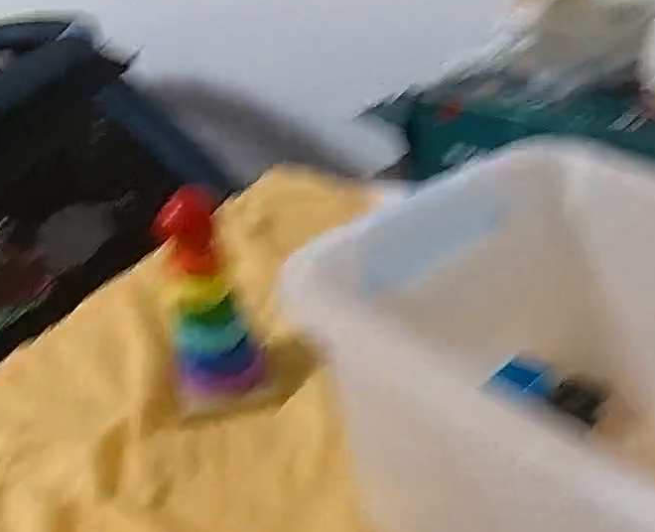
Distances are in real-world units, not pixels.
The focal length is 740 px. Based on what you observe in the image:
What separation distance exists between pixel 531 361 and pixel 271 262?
20.0 cm

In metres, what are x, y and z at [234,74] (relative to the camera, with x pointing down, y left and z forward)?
(-0.277, 0.137, 1.044)

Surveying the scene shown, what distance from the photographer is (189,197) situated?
1.190ft

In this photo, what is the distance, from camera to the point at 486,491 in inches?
9.12

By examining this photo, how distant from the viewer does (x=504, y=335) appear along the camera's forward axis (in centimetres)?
37.0

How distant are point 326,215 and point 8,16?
115.4 centimetres

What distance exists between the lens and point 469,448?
22.6cm

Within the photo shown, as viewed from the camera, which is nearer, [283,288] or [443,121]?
[283,288]

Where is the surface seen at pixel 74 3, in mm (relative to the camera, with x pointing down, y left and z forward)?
(-472, 447, 1198)

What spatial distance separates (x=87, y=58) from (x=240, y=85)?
33.9 centimetres

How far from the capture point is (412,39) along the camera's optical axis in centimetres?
83.2

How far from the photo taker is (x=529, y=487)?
0.688 ft

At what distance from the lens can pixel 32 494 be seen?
1.150ft

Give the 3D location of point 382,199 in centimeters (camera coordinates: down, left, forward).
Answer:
(-5.0, -4.1, 56.2)

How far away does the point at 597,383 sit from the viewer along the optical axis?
36.9 centimetres

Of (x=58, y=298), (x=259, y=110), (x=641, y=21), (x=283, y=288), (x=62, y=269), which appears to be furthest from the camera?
(x=259, y=110)

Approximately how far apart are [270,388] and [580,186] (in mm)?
200

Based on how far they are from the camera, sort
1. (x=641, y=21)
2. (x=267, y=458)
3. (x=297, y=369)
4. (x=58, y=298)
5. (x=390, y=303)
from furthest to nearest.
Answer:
(x=58, y=298) → (x=641, y=21) → (x=297, y=369) → (x=267, y=458) → (x=390, y=303)

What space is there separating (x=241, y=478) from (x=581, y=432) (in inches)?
6.72

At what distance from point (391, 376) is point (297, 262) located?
0.069m

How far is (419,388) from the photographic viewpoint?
0.695 feet

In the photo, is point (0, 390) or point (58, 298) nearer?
point (0, 390)

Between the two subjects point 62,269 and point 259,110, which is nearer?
point 62,269
